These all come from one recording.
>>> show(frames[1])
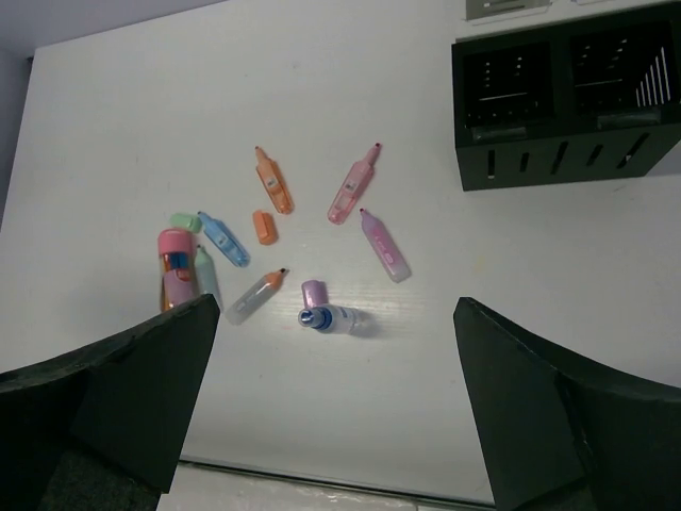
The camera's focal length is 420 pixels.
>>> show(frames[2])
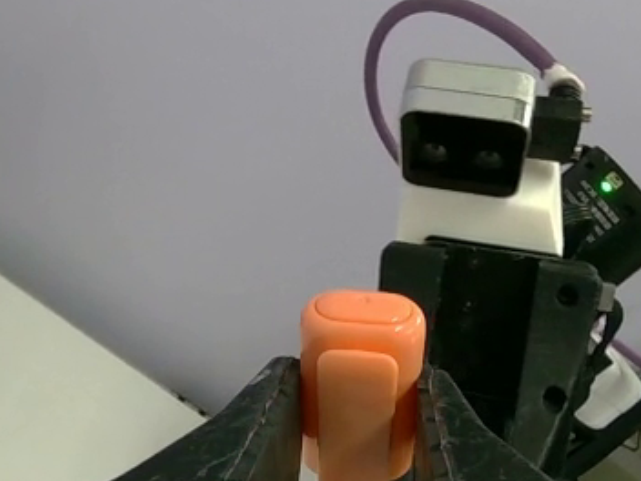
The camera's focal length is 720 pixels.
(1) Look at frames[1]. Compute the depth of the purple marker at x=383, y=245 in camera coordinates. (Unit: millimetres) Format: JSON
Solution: {"value_mm": 507}
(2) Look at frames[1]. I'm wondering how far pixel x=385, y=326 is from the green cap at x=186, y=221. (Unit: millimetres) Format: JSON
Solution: {"value_mm": 326}
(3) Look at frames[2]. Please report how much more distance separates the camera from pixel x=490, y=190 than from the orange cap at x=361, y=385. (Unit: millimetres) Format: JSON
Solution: {"value_mm": 121}
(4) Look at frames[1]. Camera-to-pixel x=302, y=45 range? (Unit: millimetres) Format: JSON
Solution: {"value_mm": 612}
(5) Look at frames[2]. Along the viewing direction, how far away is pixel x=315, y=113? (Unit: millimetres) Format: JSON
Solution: {"value_mm": 723}
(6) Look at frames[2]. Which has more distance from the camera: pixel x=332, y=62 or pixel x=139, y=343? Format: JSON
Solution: {"value": "pixel x=139, y=343"}
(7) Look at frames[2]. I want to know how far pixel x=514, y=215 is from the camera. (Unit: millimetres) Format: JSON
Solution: {"value_mm": 250}
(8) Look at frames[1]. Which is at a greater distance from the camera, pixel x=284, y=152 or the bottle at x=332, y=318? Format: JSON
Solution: {"value": "pixel x=284, y=152"}
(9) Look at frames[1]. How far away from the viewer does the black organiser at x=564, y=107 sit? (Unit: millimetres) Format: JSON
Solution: {"value_mm": 354}
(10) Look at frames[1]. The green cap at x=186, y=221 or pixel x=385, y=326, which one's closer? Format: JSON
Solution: {"value": "pixel x=385, y=326"}
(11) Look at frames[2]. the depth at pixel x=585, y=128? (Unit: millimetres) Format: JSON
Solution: {"value_mm": 689}
